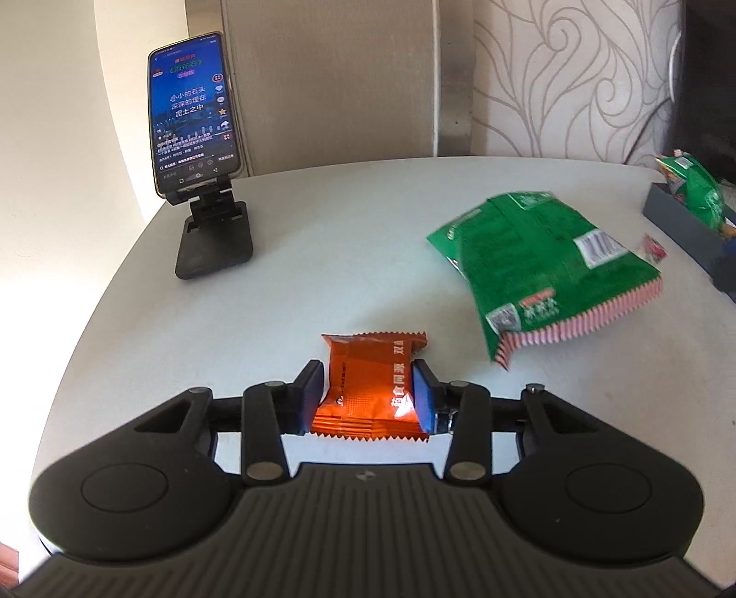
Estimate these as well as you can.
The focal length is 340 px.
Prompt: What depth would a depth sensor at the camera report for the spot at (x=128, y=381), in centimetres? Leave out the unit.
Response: 17.2

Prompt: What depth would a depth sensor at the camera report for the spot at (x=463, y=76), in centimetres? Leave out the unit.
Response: 40.2

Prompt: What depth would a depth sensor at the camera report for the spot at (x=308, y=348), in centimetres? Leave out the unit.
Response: 19.1

